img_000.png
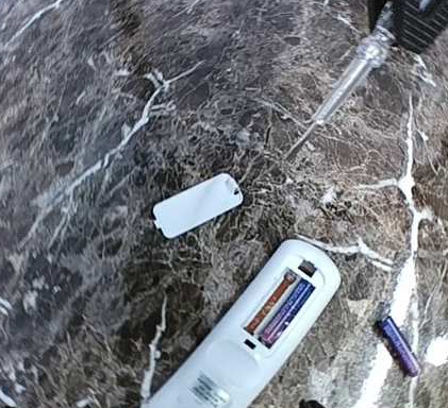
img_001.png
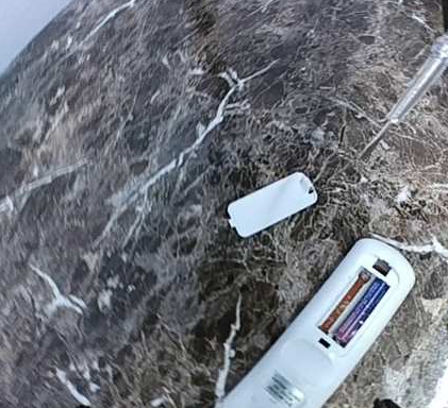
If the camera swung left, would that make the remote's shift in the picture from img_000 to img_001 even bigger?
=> Yes.
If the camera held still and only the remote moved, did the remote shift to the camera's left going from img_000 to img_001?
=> No.
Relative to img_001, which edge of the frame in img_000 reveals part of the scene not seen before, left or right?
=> Right.
